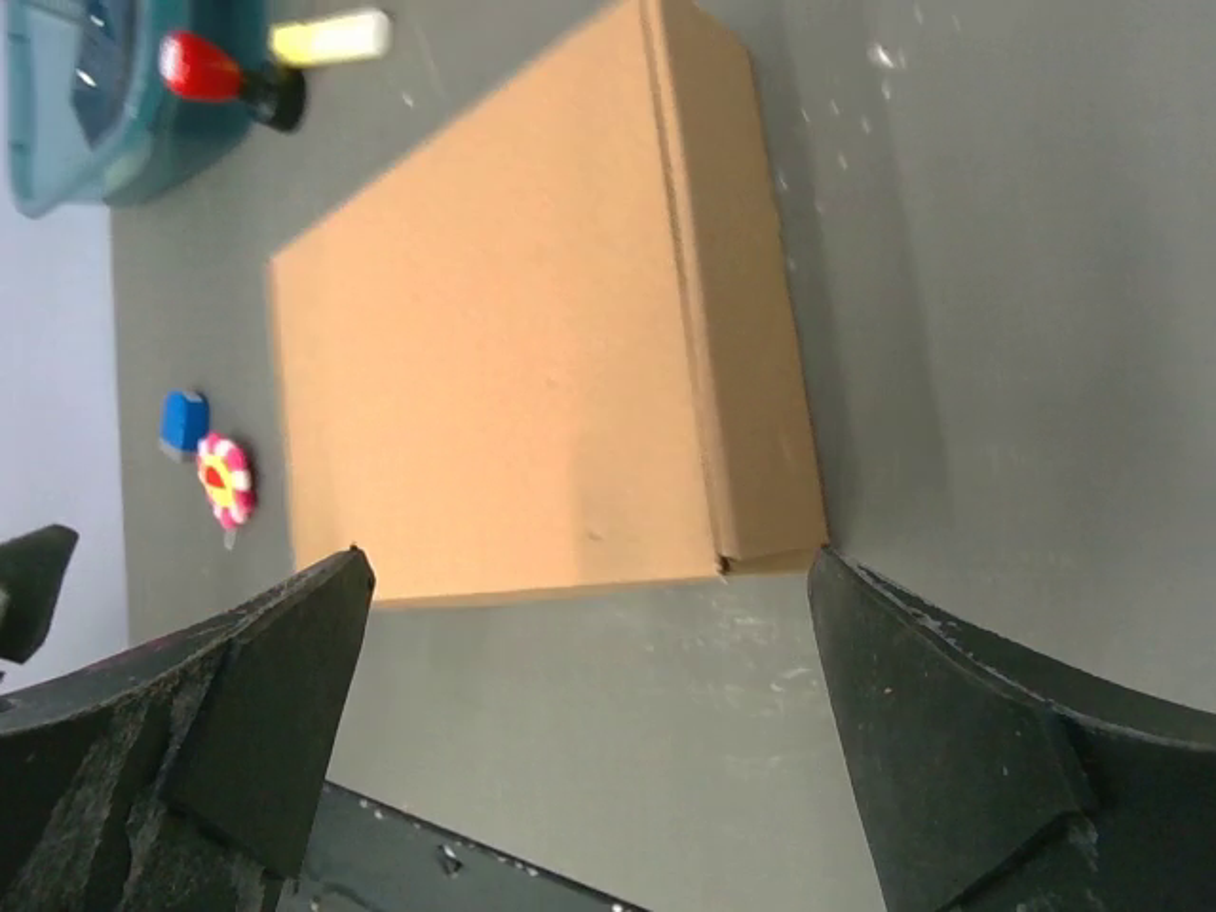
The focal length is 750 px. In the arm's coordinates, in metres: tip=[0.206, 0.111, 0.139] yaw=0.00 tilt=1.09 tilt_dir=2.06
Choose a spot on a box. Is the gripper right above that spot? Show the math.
Box: pixel (542, 394)
Spot straight below the gripper: (856, 531)
Gap right in the picture ≈ -0.083 m
Gap up in the picture ≈ 0.045 m
Picture right, in the arm's axes = (cos(yaw), sin(yaw)) = (cos(0.00), sin(0.00)) = (1.000, 0.000)
Picture up, in the arm's axes = (-sin(yaw), cos(yaw)) = (0.000, 1.000)
Move = gap right × picture right + gap up × picture up = -0.083 × (1.000, 0.000) + 0.045 × (0.000, 1.000) = (-0.083, 0.045) m
Goal = tip + move = (0.206, 0.111) + (-0.083, 0.045) = (0.123, 0.156) m
Distance to move = √((-0.083)² + 0.045²) = 0.094 m
Lined up (within 0.02 m)? 0.094 ≥ 0.02, so no
